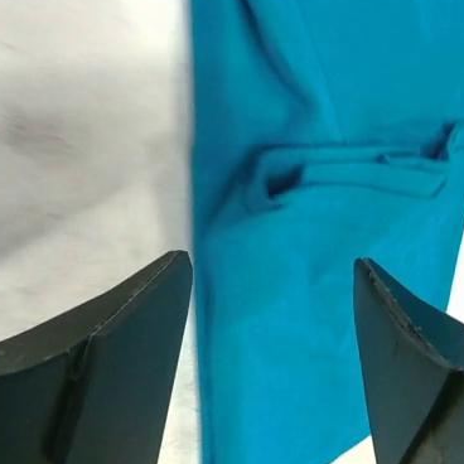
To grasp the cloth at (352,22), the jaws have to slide right.
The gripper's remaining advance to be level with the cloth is 122 mm.
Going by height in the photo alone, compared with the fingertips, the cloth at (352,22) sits higher.
